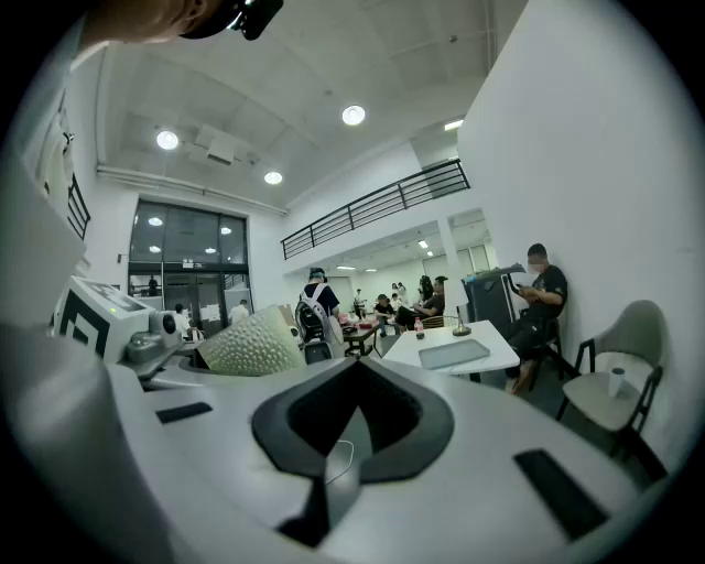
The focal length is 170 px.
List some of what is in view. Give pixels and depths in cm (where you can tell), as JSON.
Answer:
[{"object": "cup", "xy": [616, 381]}, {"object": "white table", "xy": [495, 355], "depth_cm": 59.7}]

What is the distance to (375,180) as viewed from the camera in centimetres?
408.1

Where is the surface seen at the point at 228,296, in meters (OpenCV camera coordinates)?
(-3.848, 0.467, 4.358)

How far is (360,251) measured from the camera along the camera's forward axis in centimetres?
481.9

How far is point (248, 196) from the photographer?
4.669 m

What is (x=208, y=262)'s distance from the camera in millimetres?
3970

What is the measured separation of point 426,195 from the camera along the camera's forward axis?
11.324 ft

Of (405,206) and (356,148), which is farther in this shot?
(356,148)

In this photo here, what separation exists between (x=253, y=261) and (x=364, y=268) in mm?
4092

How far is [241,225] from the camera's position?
501.7cm

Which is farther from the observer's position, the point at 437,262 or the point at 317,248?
the point at 437,262

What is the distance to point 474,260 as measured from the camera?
20.046 feet

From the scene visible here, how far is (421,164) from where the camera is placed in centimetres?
427.8

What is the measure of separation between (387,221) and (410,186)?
105.8cm

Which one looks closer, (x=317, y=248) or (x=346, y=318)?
(x=317, y=248)

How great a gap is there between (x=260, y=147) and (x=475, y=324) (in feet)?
19.160

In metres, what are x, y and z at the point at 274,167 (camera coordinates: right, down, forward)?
(-2.514, -3.552, 4.338)

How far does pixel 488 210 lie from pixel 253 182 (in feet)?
21.499
